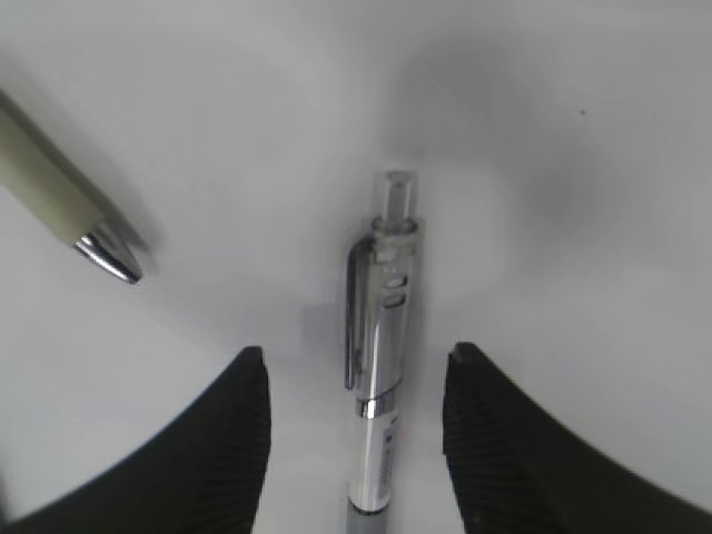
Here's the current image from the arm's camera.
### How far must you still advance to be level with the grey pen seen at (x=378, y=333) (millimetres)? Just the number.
14

